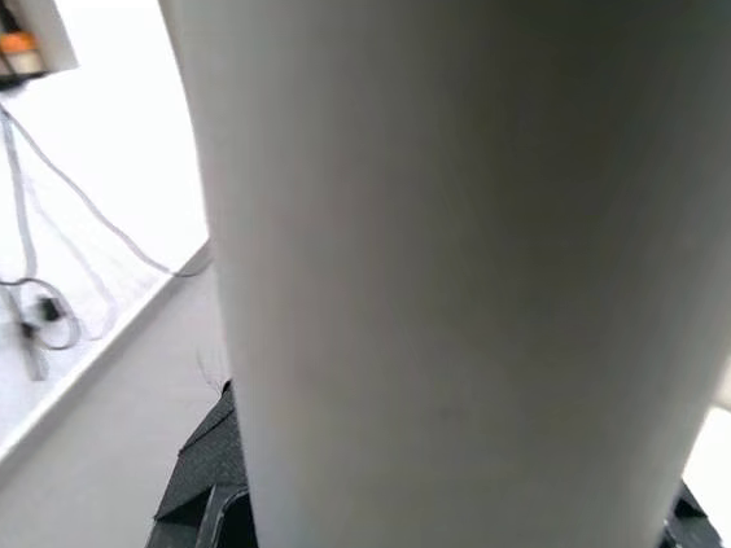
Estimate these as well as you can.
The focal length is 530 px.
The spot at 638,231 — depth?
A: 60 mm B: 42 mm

B

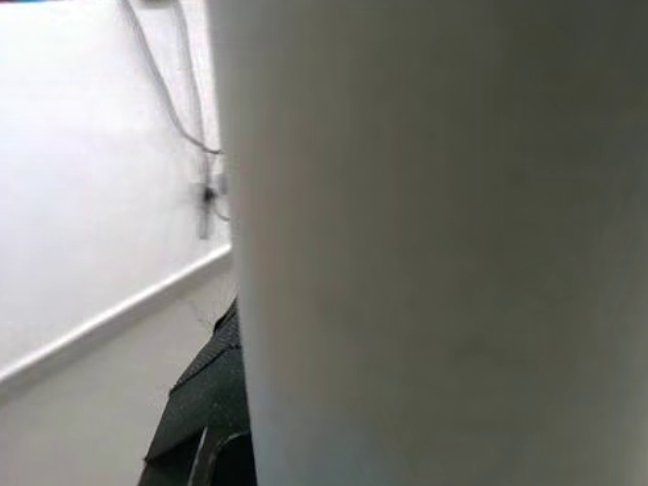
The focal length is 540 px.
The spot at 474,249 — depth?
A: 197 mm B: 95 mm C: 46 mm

C

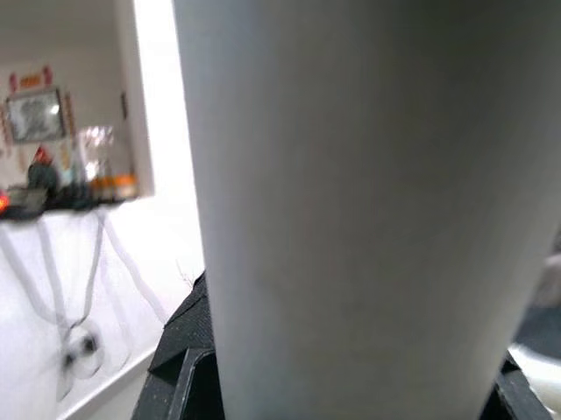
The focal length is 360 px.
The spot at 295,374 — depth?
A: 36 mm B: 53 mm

B

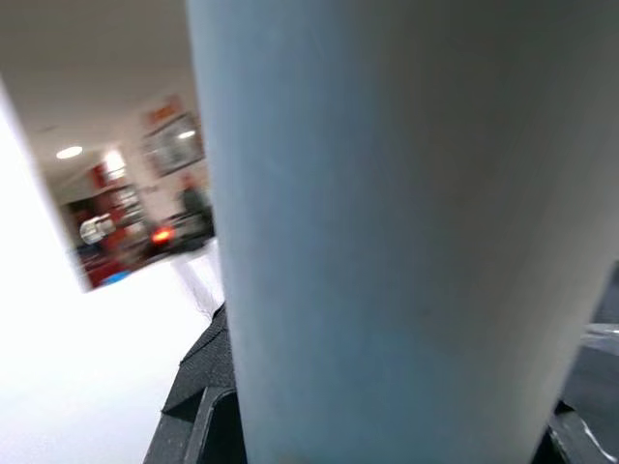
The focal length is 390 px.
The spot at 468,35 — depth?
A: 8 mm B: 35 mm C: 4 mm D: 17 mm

B

